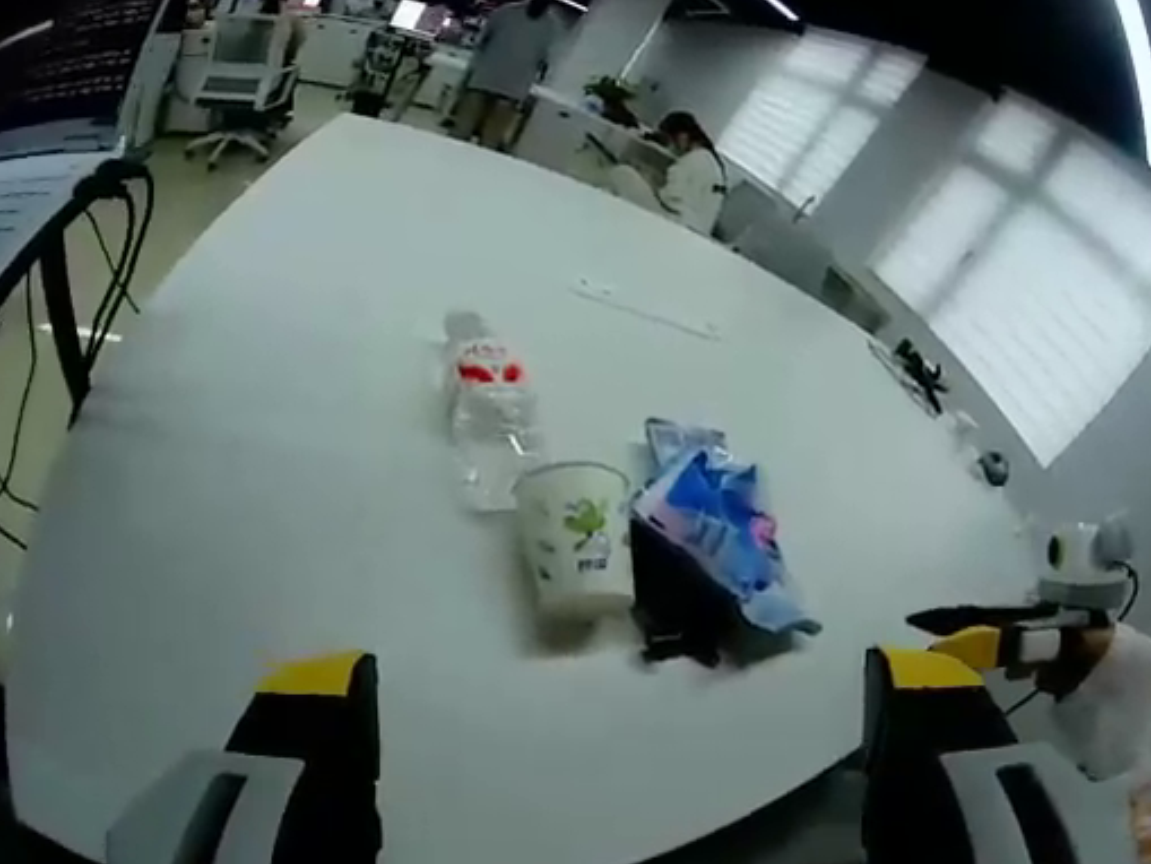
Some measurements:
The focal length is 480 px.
Prompt: I'm wondering whether the paper cup is less wide than 8.9 cm. (Y/N)
Response: Y

Prompt: Between the thin white strip and the white table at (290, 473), which is nearer the lens?
Response: The white table

Prompt: Measure longest side of the paper cup. In cm, please.
Response: 9.3 cm

Prompt: Camera distance of the paper cup, in cm?
Response: 25.6 cm

